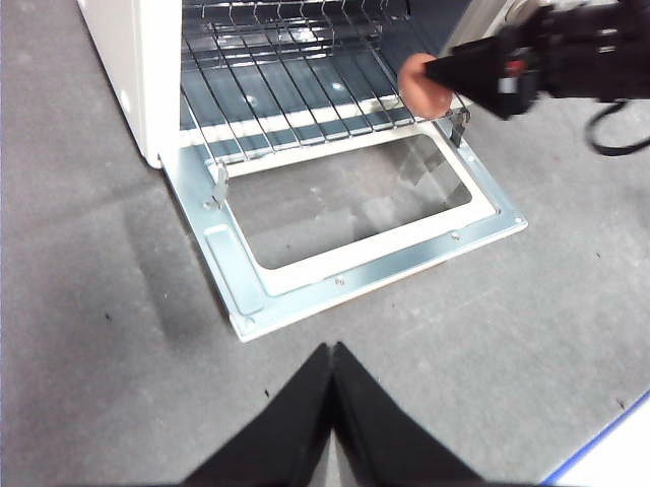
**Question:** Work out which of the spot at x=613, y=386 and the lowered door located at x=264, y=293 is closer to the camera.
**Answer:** The lowered door located at x=264, y=293.

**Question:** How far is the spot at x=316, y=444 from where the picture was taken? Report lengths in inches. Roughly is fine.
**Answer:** 4in.

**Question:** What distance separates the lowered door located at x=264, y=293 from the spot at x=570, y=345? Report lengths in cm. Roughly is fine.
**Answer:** 30cm.

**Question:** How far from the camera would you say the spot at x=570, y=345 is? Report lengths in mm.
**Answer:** 435mm.

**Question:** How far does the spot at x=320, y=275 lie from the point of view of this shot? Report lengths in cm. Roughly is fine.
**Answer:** 35cm.

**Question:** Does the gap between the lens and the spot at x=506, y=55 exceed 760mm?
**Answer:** No.

